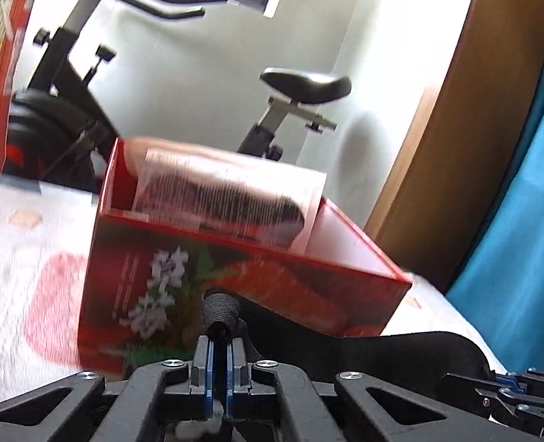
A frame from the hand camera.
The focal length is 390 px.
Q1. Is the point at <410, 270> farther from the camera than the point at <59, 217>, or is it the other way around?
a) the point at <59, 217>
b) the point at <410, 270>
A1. b)

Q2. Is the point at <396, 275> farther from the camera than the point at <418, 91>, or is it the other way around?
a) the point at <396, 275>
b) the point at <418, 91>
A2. b)

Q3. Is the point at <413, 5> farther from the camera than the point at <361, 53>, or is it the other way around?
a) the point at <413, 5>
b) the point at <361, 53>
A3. b)

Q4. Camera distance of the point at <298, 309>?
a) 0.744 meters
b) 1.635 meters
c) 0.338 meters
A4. c)

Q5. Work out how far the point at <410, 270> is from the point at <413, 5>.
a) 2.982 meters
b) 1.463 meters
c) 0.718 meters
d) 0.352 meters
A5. c)

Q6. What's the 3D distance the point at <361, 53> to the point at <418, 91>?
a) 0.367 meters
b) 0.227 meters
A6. a)

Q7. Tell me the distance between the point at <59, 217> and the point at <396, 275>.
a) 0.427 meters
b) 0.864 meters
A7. a)

